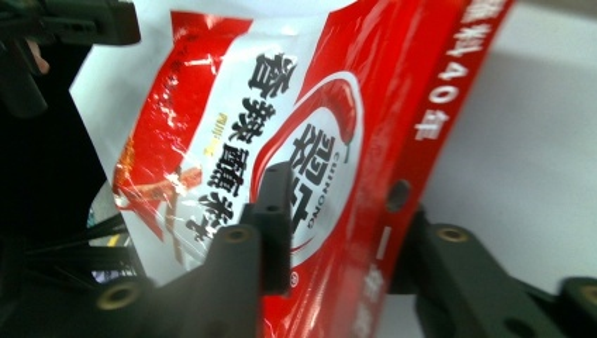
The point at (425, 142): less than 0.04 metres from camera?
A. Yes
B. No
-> B.
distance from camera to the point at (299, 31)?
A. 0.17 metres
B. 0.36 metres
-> A.
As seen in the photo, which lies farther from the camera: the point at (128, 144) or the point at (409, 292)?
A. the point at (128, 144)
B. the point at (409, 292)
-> A.
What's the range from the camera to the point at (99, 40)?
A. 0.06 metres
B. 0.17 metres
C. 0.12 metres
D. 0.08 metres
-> B.
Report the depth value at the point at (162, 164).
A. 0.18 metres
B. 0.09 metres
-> A.
